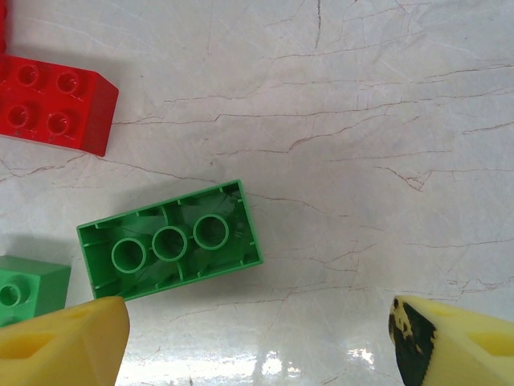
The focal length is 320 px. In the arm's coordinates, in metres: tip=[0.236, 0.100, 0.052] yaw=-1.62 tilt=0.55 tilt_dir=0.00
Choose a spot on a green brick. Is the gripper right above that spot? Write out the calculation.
Green brick: at (188, 239)
Going straight down, the gripper lands at: (260, 285)
Error right in the picture ≈ -0.026 m
Error up in the picture ≈ 0.021 m
Picture right, in the arm's axes = (cos(yaw), sin(yaw)) = (cos(-1.62), sin(-1.62)) = (-0.049, -0.999)
Picture up, in the arm's axes = (-sin(yaw), cos(yaw)) = (0.999, -0.049)
Move = error right × picture right + error up × picture up = -0.026 × (-0.049, -0.999) + 0.021 × (0.999, -0.049) = (0.022, 0.025) m
New position = tip + move = (0.236, 0.100) + (0.022, 0.025) = (0.258, 0.125) m
Length of the move = √(0.022² + 0.025²) = 0.033 m
Lined up (within 0.02 m)? 0.033 ≥ 0.02, so no
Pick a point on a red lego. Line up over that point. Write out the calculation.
Red lego: at (58, 104)
Going straight down, the gripper lands at: (260, 285)
Error right in the picture ≈ -0.078 m
Error up in the picture ≈ 0.072 m
Picture right, in the arm's axes = (cos(yaw), sin(yaw)) = (cos(-1.62), sin(-1.62)) = (-0.049, -0.999)
Picture up, in the arm's axes = (-sin(yaw), cos(yaw)) = (0.999, -0.049)
Move = error right × picture right + error up × picture up = -0.078 × (-0.049, -0.999) + 0.072 × (0.999, -0.049) = (0.076, 0.074) m
New position = tip + move = (0.236, 0.100) + (0.076, 0.074) = (0.312, 0.174) m
Length of the move = √(0.076² + 0.074²) = 0.106 m
Lined up before moving (within 0.02 m)? 0.106 ≥ 0.02, so no
